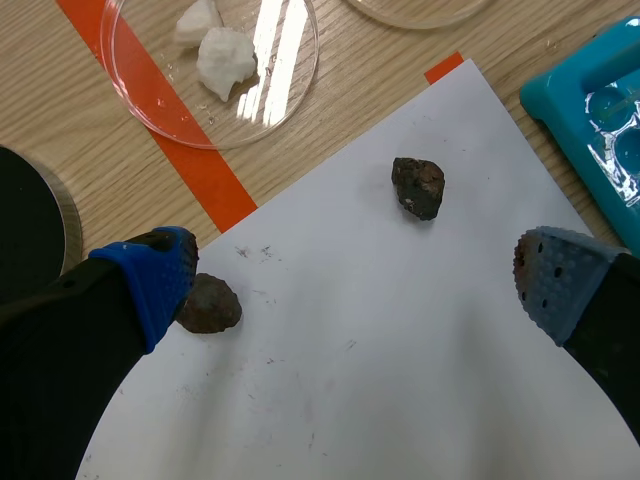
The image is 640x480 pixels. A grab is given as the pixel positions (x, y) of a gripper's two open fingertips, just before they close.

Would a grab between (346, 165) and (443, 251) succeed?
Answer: No

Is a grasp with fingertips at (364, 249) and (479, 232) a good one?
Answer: No

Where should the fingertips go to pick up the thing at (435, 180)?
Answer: [[364, 185], [458, 193]]

